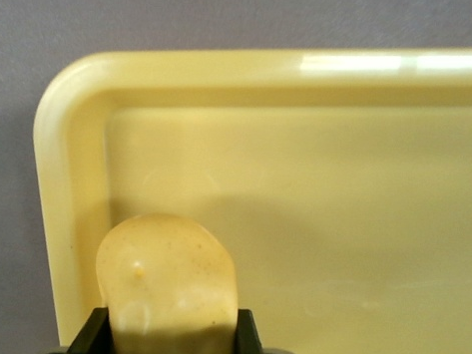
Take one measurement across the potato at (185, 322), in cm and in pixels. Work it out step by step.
Physical size ≈ 4.5 cm
Opposite edges: (110, 325), (237, 321)
Size in the image = sqrt((237 - 110)^2 + (325 - 321)^2) = 127 px
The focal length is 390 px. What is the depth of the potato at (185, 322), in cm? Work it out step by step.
Depth = focal length * physical size / size in the image = 390 * 4.5 / 127 = 13.8 cm
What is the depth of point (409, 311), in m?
0.22
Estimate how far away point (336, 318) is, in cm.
21.9
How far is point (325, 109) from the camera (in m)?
0.19
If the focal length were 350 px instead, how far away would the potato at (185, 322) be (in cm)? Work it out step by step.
Depth = focal length * physical size / size in the image = 350 * 4.5 / 127 = 12.4 cm
